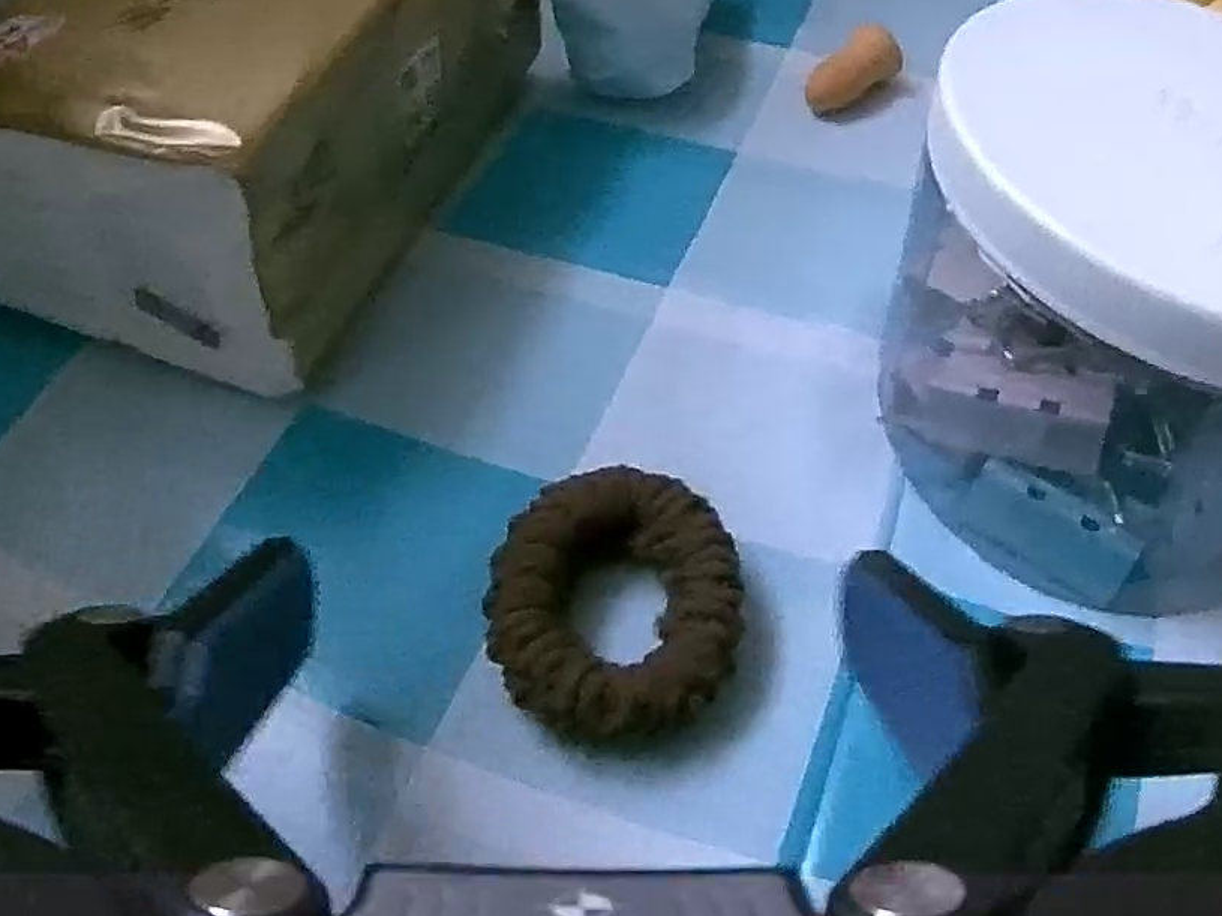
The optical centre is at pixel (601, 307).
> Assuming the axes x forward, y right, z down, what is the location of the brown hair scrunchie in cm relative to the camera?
17.9, 0.4, 3.3
